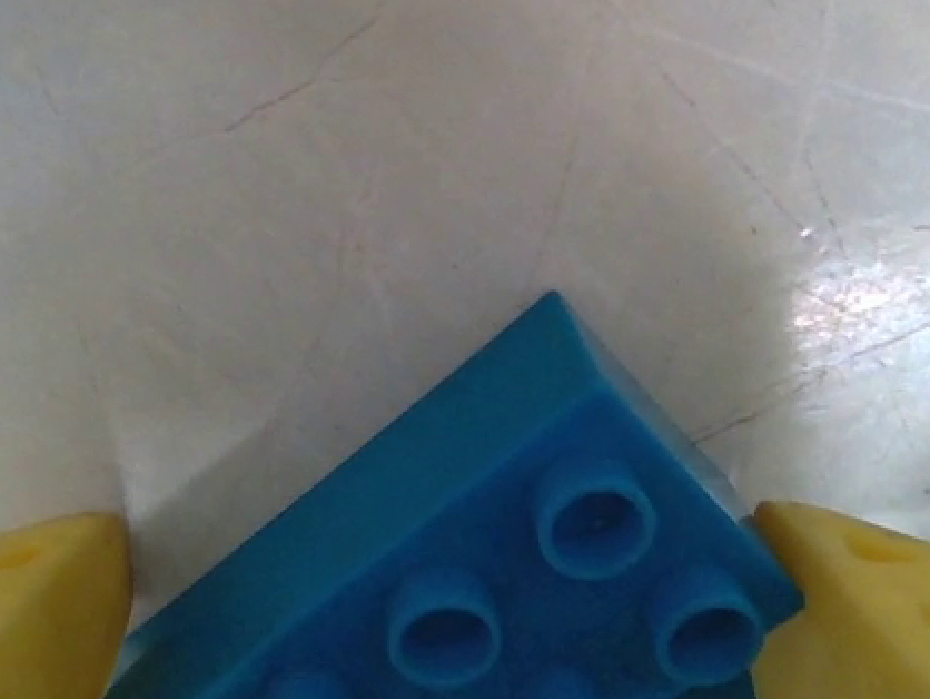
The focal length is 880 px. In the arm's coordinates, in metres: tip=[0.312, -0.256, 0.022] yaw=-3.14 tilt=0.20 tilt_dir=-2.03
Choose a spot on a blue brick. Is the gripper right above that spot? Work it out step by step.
Blue brick: pixel (483, 573)
Spot straight below the gripper: (433, 558)
Gap right in the picture ~ 0.003 m
Gap up in the picture ~ 0.009 m
Picture right, in the arm's axes = (cos(yaw), sin(yaw)) = (cos(-3.14), sin(-3.14)) = (-1.000, -0.002)
Picture up, in the arm's axes = (-sin(yaw), cos(yaw)) = (0.002, -1.000)
Move = gap right * picture right + gap up * picture up = 0.003 * (-1.000, -0.002) + 0.009 * (0.002, -1.000) = (-0.003, -0.009) m
New position = tip + move = (0.312, -0.256) + (-0.003, -0.009) = (0.309, -0.265) m
Distance to move = sqrt((-0.003)**2 + (-0.009)**2) = 0.009 m
Lined up (within 0.02 m)? 0.009 < 0.02, so yes
